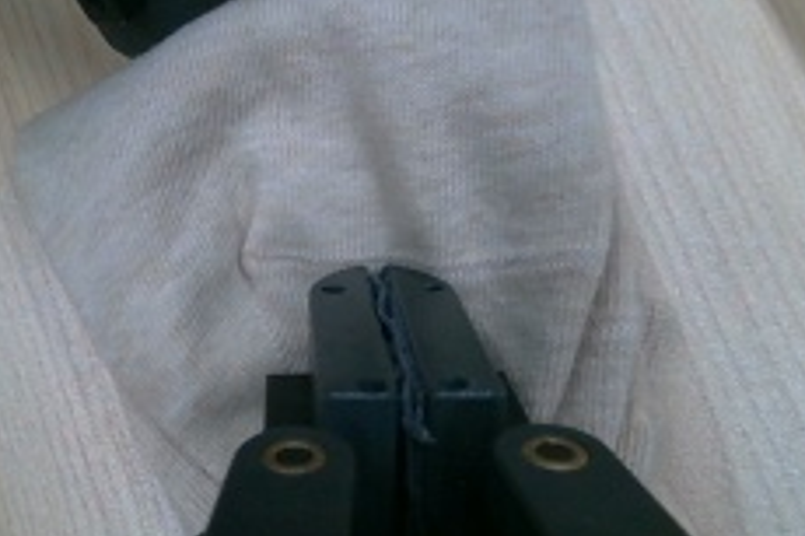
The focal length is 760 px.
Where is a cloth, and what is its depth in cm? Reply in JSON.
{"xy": [358, 124], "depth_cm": 10.5}
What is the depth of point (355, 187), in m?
0.104
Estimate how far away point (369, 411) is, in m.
0.066
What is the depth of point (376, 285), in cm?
8.8
